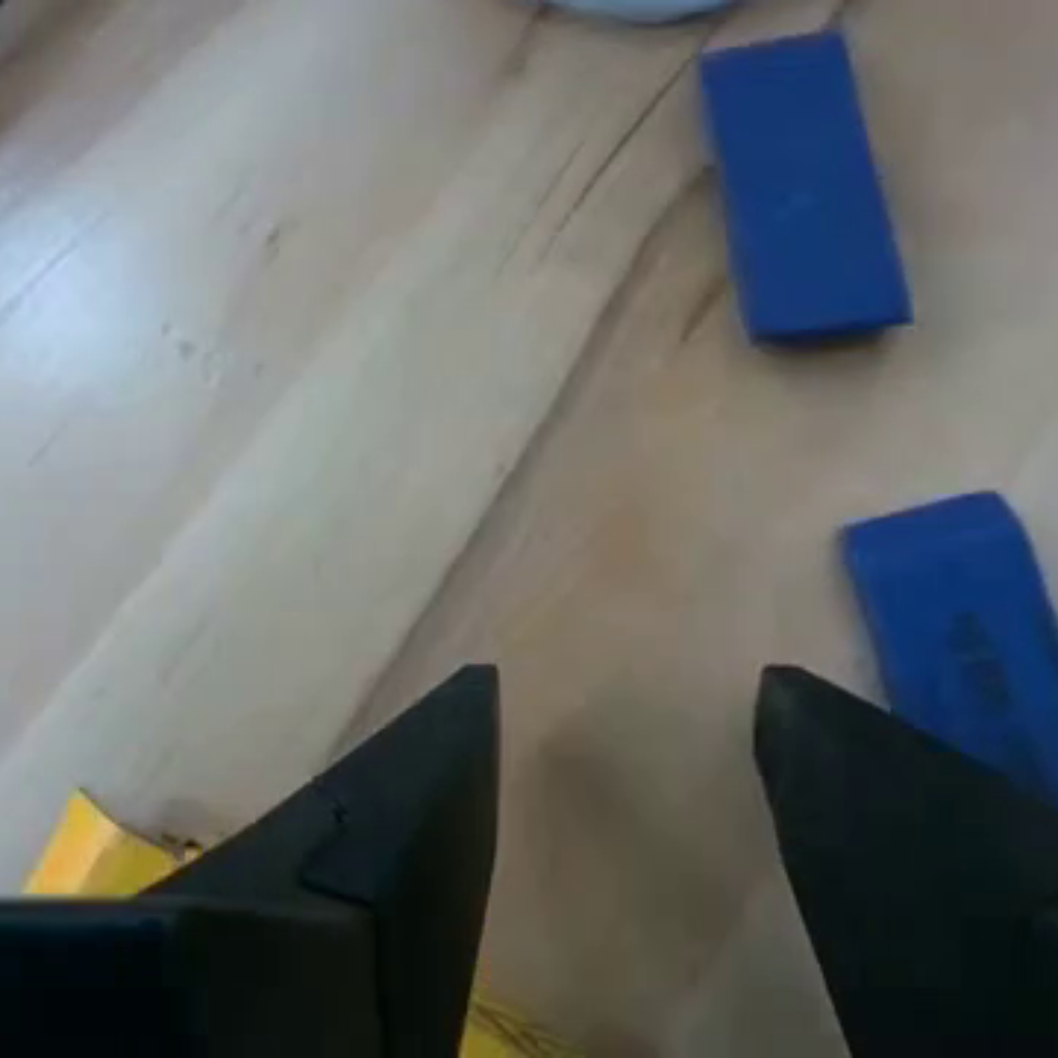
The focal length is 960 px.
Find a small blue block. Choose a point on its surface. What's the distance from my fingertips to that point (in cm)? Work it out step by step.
Where the fingertips would meet: at (635, 704), depth ≈ 11.0 cm
Small blue block: at (821, 283), depth ≈ 11.8 cm
Forward = object depth − fingertip depth = 11.8 − 11.0 = 0.8 cm
Right of the fingertips ≈ 2.4 cm
Down from the fingertips ≈ -5.1 cm
Total distance = √(forward² + right² + down²) = √(0.8² + 2.4² + (-5.1)²) = 5.7 cm
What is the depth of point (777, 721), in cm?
10.0
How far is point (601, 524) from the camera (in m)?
0.117
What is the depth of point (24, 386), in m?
0.147
